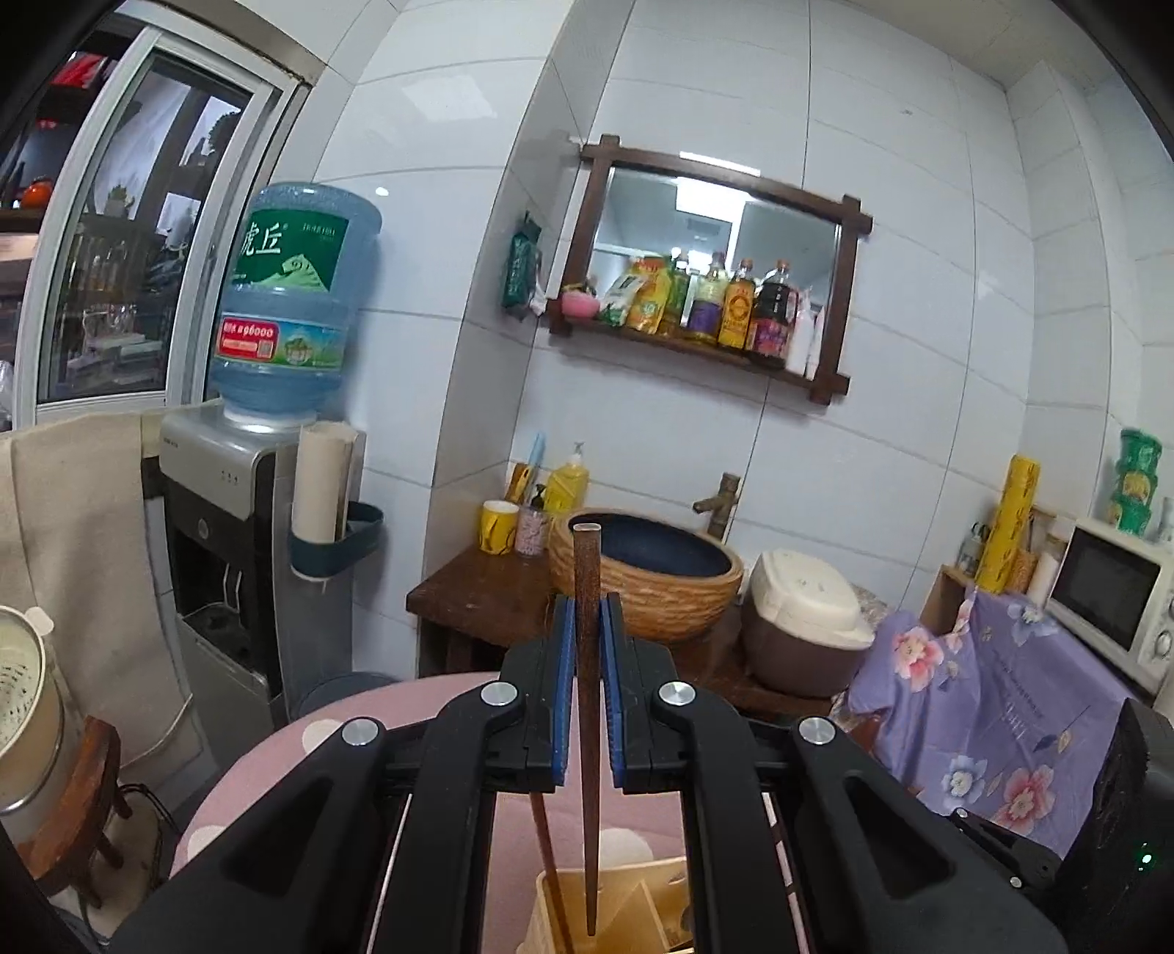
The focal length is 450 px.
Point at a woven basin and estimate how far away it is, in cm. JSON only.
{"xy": [670, 601], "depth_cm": 70.4}
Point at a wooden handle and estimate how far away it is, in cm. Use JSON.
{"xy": [588, 710], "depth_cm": 12.4}
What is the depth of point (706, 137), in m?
0.897
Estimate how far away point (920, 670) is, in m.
0.610
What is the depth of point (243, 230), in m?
0.475
